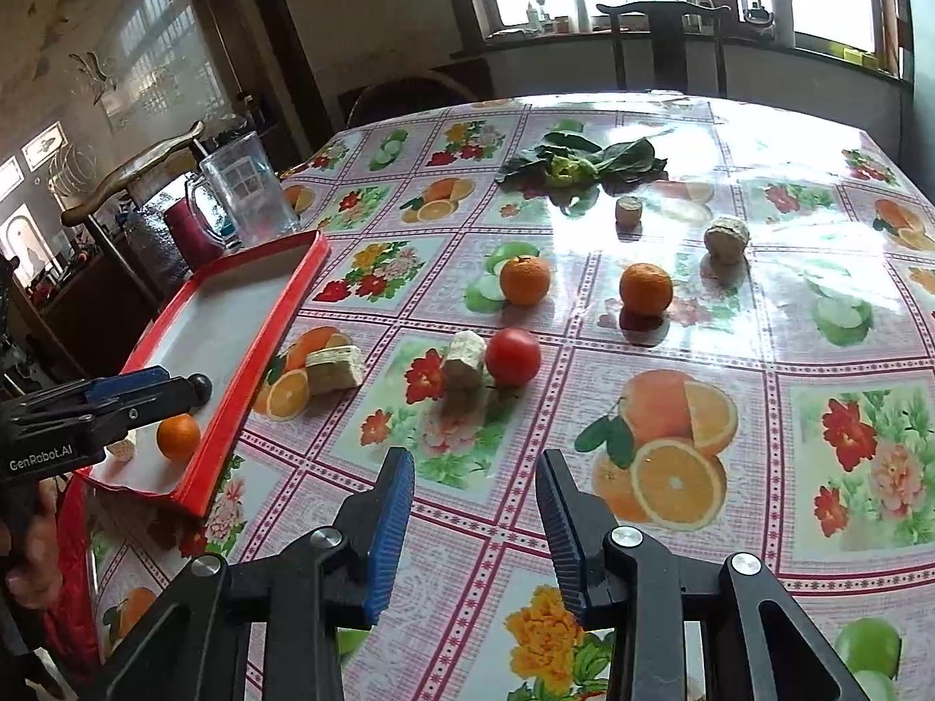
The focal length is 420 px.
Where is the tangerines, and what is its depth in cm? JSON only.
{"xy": [526, 281], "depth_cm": 26.3}
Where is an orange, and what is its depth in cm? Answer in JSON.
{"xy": [179, 438], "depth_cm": 23.3}
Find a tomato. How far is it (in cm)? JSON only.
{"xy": [512, 358], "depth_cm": 21.8}
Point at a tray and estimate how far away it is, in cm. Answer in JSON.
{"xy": [259, 348], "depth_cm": 28.3}
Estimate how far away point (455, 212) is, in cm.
40.1
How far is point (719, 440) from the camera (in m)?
0.174
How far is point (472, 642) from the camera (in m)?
0.140
